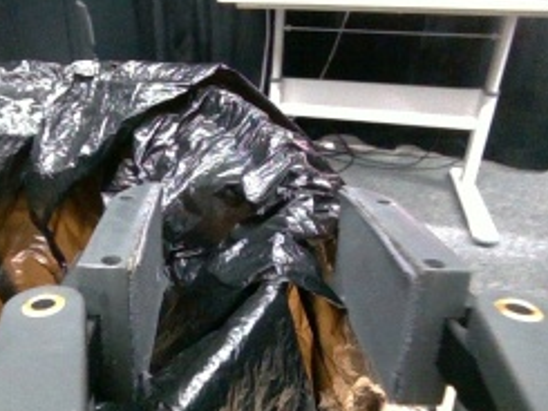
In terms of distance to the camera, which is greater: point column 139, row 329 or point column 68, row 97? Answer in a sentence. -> As for point column 139, row 329 and point column 68, row 97, the farther away is point column 68, row 97.
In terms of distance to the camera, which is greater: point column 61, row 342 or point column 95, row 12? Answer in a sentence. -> As for point column 61, row 342 and point column 95, row 12, the farther away is point column 95, row 12.
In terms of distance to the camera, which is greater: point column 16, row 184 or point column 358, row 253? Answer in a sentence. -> As for point column 16, row 184 and point column 358, row 253, the farther away is point column 16, row 184.
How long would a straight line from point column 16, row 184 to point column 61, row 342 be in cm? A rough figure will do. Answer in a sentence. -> Point column 61, row 342 lies at a distance from point column 16, row 184 of about 16 centimeters.
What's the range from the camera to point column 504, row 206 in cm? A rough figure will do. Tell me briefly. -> The depth of point column 504, row 206 is 182 centimeters.
